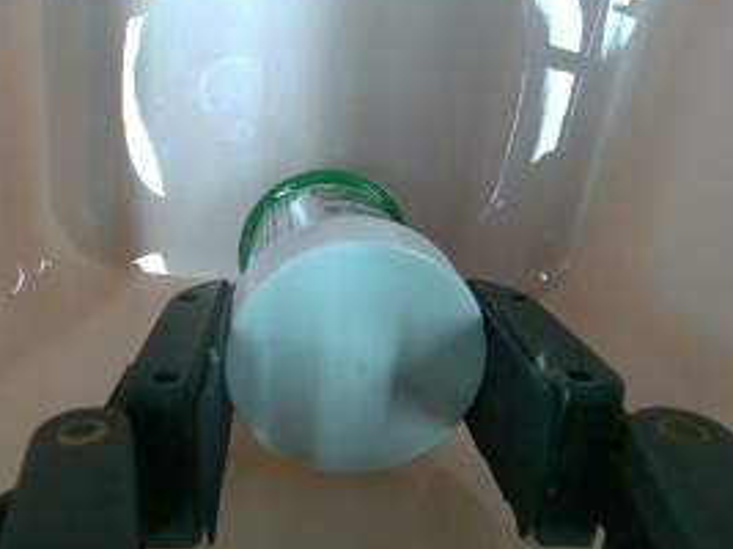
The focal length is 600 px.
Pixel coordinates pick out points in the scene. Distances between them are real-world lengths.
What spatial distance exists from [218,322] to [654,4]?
0.418 ft

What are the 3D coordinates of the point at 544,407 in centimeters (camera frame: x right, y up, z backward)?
(2.2, -1.6, -7.6)

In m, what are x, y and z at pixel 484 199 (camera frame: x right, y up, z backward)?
(0.030, 0.019, -0.160)

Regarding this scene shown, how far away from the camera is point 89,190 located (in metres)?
0.145

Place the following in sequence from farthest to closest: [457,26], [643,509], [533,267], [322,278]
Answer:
[533,267], [457,26], [322,278], [643,509]

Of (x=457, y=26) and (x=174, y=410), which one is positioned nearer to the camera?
(x=174, y=410)

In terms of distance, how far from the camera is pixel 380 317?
8.7cm

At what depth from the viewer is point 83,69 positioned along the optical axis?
0.134m

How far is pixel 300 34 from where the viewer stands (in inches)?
5.48

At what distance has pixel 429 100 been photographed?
14.9 cm

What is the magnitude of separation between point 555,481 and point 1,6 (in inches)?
5.62

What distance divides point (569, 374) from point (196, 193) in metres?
0.105

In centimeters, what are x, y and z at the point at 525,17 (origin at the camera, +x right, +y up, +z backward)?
(3.6, 5.9, -14.5)

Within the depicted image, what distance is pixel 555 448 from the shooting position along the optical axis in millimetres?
75

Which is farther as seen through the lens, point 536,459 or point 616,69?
point 616,69

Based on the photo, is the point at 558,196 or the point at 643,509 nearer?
the point at 643,509

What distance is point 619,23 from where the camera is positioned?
0.149 m

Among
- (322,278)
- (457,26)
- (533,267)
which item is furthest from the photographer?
(533,267)

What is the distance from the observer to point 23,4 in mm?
126

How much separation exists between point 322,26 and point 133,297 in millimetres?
82

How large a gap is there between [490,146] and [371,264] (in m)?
0.082

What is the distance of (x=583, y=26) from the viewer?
148mm

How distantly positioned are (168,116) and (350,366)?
0.286ft
